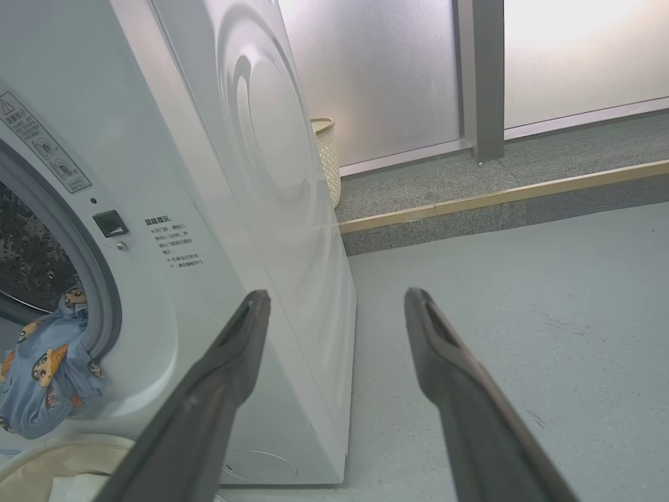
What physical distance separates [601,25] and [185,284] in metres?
1.31

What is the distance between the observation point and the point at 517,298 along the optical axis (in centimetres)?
75.4

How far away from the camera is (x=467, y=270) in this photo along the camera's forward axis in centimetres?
87.1

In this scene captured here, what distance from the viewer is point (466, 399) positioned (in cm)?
7.6

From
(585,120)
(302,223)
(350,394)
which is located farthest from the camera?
(585,120)

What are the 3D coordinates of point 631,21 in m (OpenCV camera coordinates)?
(0.868, -0.670, 0.942)

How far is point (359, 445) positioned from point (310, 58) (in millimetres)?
1058

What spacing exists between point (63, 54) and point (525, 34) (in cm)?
118.5

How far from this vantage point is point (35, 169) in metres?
0.28

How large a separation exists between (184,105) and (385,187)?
0.93 metres

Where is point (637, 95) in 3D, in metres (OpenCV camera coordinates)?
(0.978, -0.503, 1.054)

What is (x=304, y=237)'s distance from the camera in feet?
1.64

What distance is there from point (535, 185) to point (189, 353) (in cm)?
93.5

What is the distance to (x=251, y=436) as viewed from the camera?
0.44 metres

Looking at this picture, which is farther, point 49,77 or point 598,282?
point 598,282

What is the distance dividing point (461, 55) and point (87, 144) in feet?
3.55

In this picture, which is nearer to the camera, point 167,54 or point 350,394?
point 167,54

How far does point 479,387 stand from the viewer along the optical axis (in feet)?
0.25

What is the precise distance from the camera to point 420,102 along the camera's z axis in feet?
3.67

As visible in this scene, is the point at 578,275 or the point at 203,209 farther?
the point at 578,275

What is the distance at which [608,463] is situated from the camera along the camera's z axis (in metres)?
0.46

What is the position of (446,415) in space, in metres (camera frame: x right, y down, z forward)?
(0.026, 0.039, 0.080)

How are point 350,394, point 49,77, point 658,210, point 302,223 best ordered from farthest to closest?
point 658,210, point 350,394, point 302,223, point 49,77
